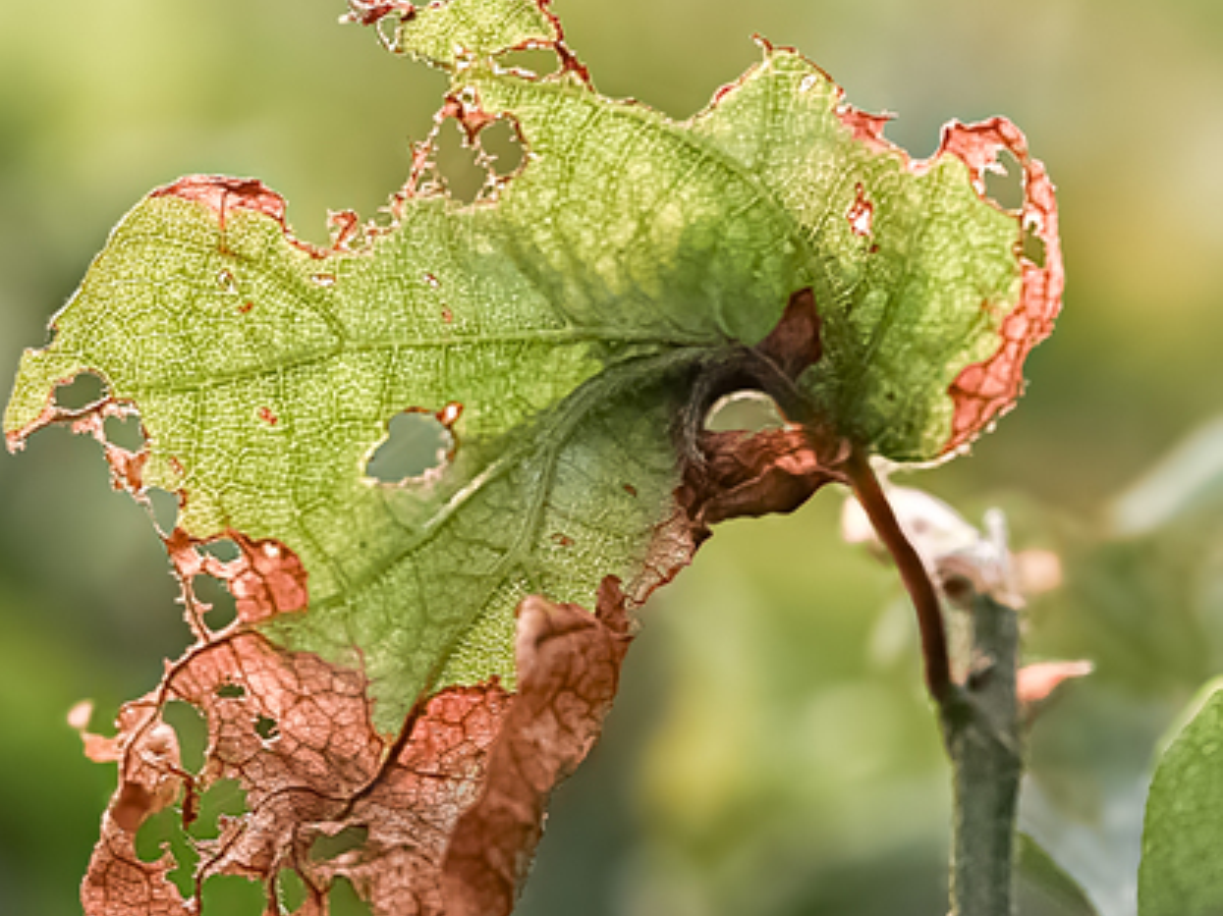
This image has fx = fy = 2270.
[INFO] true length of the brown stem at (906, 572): 1.2 cm
